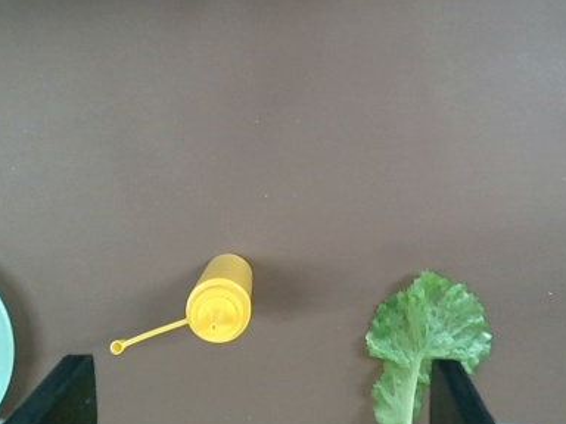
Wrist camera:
Query: Held up as a printed transparency and seen from its reverse side, which side of the lettuce leaf would the yellow squeeze bottle located at (218, 309) be on, left or right?
Result: Right
Query: If this photo were rotated a full 360 degrees, would the lettuce leaf end up to the right or left of the yellow squeeze bottle located at (218, 309)?
Result: Right
